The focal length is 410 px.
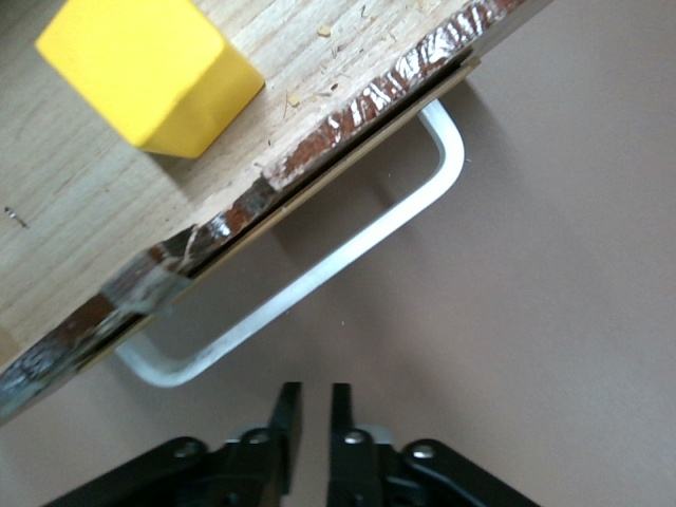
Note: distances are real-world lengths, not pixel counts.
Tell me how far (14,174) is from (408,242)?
0.23m

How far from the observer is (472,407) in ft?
1.02

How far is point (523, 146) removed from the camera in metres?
0.28

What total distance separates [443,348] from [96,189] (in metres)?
0.25

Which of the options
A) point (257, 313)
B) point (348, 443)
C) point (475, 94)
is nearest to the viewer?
point (348, 443)

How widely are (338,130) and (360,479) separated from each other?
9.3 cm

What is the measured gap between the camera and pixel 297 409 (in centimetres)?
19.4

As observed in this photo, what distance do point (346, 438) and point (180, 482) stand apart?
46 mm

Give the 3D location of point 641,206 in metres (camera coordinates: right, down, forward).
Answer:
(0.208, -0.036, 0.280)

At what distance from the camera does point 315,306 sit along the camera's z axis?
314 millimetres

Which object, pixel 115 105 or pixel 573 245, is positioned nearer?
pixel 115 105

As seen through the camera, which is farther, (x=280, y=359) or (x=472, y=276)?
(x=280, y=359)

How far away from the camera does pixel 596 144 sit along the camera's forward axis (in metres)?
0.28

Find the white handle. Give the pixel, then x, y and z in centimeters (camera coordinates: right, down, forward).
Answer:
(316, 279), at (-1.0, 0.9, 16.7)

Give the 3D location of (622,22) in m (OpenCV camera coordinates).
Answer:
(0.184, -0.154, 0.267)

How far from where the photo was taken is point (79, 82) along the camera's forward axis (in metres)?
0.14

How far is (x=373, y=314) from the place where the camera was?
1.017ft

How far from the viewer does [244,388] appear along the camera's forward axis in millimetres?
328
